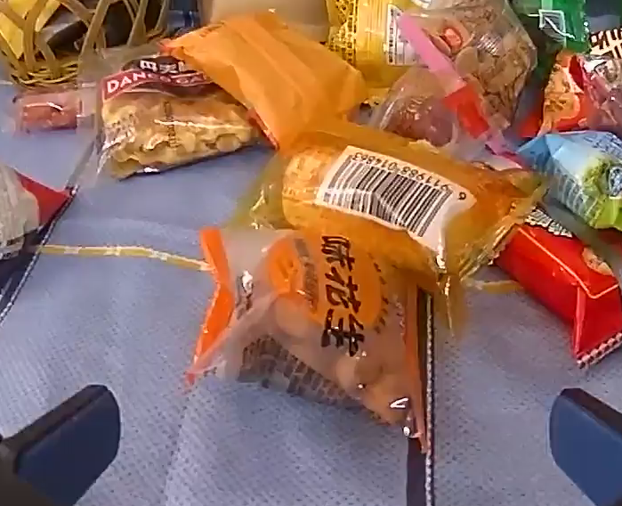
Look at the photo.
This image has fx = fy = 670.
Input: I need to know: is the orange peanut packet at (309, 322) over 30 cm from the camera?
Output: no
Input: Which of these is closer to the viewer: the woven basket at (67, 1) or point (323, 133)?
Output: Should be point (323, 133).
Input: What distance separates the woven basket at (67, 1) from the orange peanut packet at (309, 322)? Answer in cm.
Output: They're about 25.3 cm apart.
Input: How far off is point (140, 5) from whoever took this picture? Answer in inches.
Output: Roughly 14.2 in from the viewpoint.
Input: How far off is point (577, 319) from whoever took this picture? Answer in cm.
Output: It's about 20.1 cm away.
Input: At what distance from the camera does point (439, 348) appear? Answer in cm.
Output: The camera is 21.7 cm from point (439, 348).
